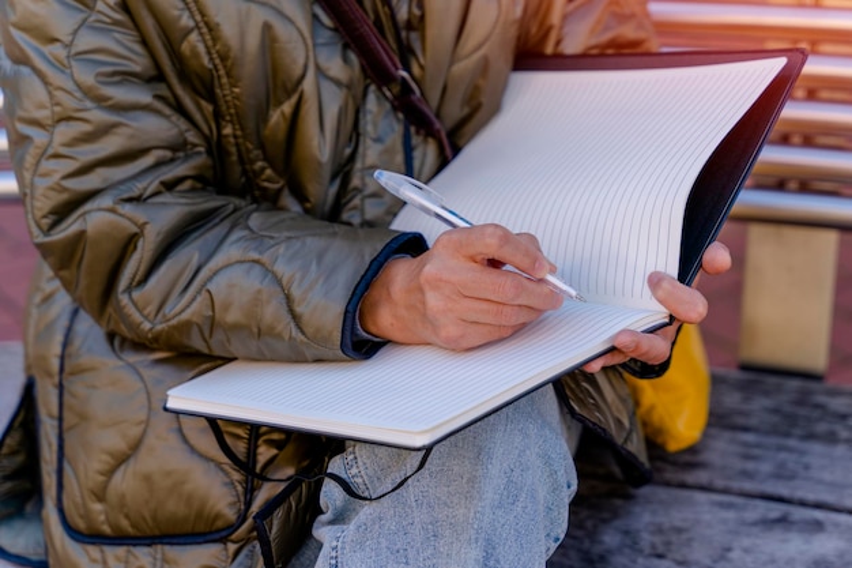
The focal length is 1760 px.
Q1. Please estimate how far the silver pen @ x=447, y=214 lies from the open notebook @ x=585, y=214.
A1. approximately 9.8 cm

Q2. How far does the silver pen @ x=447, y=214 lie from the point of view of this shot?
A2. approximately 100.0 cm

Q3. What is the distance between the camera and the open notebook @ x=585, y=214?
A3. approximately 105.2 cm

